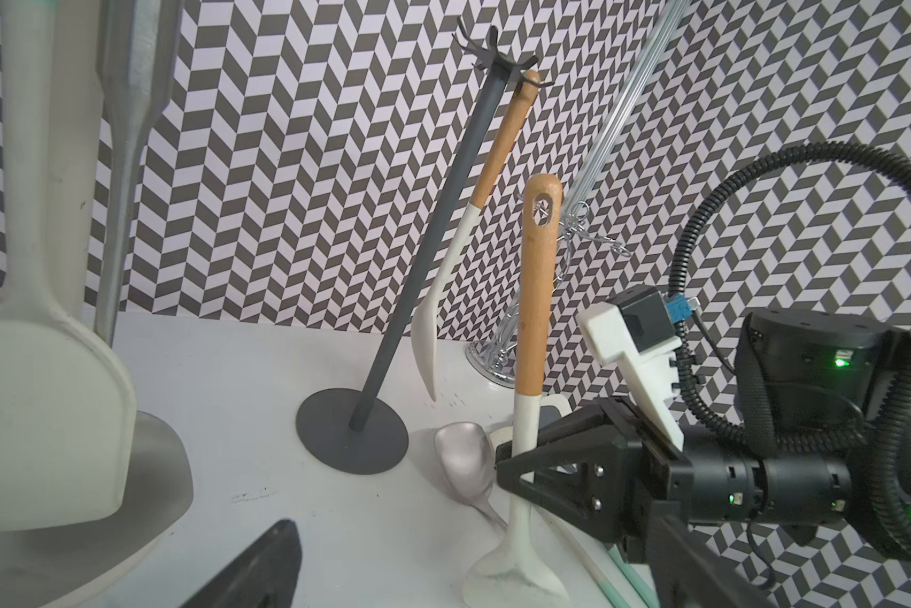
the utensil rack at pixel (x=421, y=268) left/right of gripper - Left
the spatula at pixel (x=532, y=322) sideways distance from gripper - Right 46 millimetres
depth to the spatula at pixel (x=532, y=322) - 221 millimetres
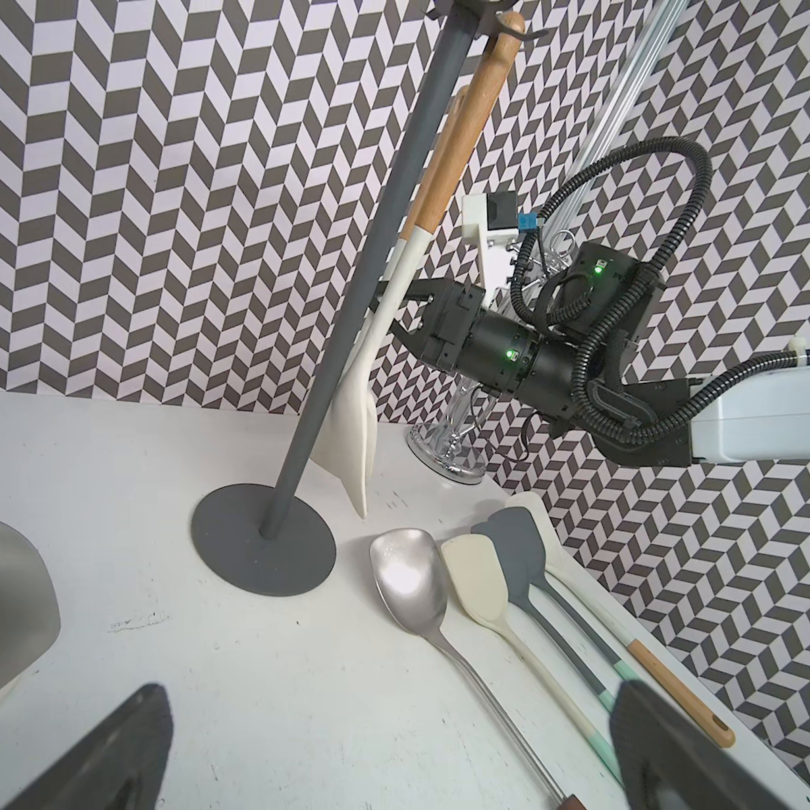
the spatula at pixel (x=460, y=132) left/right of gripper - Right
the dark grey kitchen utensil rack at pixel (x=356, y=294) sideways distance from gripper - Left 9 millimetres
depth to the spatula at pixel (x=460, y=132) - 318 millimetres
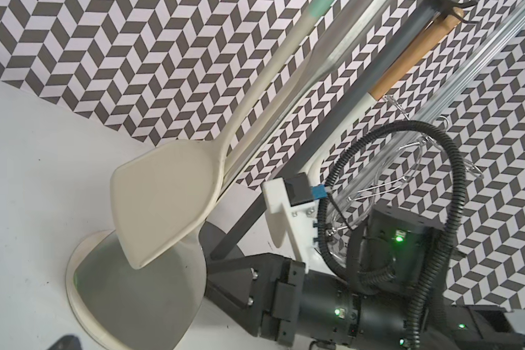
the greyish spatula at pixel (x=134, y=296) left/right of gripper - Left
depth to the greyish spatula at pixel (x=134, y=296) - 288 millimetres
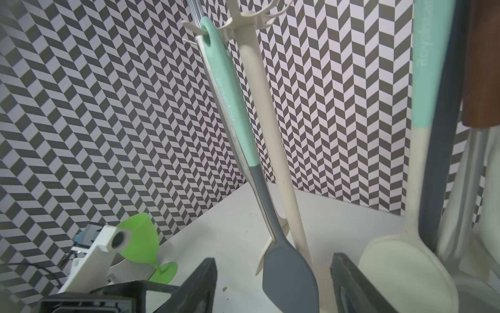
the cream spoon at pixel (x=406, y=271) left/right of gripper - Right
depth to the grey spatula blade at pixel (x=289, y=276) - 214 millimetres
